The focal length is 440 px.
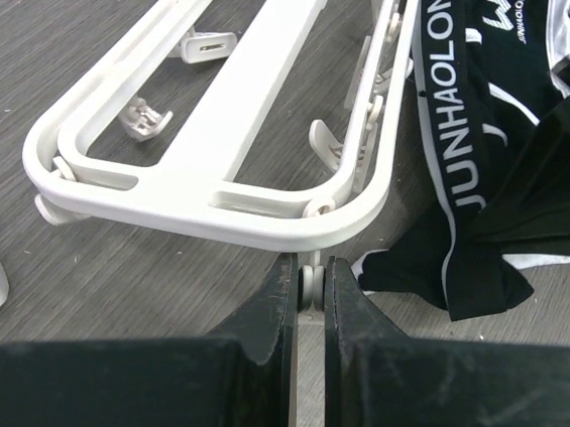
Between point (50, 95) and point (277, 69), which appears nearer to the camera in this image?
point (277, 69)

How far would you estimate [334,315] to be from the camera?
92mm

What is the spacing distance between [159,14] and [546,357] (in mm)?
224

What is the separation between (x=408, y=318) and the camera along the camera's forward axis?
0.841 feet

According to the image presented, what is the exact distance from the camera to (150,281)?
0.797ft

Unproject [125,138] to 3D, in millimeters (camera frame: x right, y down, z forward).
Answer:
(-95, -45, 269)

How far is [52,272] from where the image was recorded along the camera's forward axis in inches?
9.35

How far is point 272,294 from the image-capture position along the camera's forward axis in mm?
105

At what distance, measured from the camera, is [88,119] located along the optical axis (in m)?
0.167

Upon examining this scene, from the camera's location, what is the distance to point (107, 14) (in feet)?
0.974

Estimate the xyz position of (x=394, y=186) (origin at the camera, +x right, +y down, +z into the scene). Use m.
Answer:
(0.073, -0.018, 0.286)

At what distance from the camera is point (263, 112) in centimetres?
17.6

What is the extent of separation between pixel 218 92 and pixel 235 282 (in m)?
0.114

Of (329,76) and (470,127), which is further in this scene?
(329,76)

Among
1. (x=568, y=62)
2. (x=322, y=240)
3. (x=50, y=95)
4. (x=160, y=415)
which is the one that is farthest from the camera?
(x=50, y=95)

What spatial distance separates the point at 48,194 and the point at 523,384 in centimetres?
15.2

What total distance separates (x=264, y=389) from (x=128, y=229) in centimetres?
22.1

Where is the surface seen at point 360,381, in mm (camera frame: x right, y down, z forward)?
(6, 13, 32)

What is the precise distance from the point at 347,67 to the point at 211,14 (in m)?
0.103

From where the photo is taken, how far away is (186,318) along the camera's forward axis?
0.239 m

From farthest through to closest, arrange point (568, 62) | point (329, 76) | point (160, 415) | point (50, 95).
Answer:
point (329, 76) → point (50, 95) → point (568, 62) → point (160, 415)
